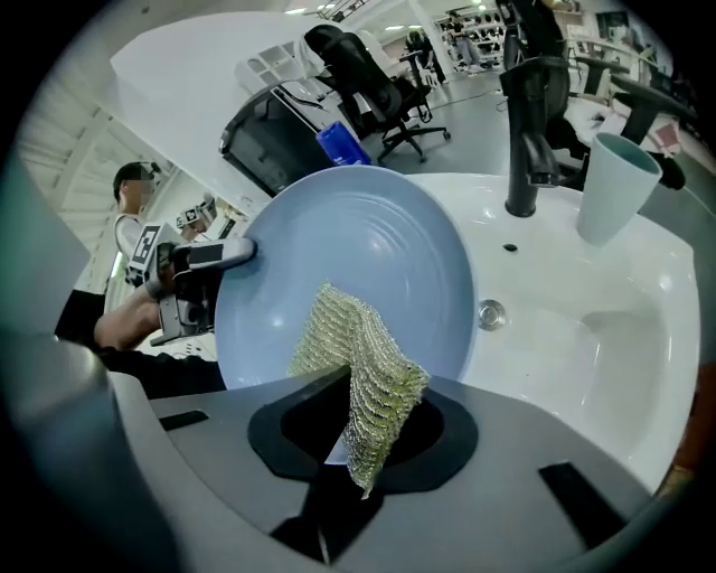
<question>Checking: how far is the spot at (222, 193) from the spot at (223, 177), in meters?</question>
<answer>0.128 meters.</answer>
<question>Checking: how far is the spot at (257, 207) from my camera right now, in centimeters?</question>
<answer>75.1 centimeters.</answer>
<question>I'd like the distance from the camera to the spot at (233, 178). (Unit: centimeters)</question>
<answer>101.8 centimeters.</answer>
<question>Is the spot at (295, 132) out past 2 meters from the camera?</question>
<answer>No.</answer>
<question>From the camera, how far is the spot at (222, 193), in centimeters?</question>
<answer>100.2 centimeters.</answer>
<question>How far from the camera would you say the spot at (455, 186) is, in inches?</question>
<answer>10.0 inches.</answer>
